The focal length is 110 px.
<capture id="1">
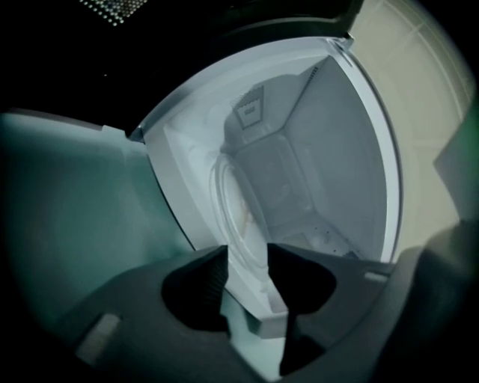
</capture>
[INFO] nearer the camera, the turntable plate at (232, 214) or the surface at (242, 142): turntable plate at (232, 214)
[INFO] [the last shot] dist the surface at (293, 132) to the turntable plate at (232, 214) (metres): 0.248
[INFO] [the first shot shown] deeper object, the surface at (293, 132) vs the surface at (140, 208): surface at (293, 132)
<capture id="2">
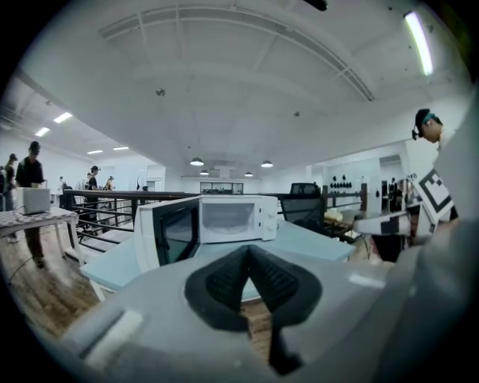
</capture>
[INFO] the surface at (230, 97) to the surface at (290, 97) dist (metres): 1.471
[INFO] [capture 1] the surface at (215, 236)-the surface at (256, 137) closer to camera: surface at (215, 236)
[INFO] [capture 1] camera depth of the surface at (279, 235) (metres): 0.317
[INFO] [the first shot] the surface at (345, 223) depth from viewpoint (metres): 0.180
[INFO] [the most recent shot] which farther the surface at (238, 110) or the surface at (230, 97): surface at (238, 110)
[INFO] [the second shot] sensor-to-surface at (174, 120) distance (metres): 2.665
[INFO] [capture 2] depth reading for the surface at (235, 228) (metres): 0.700
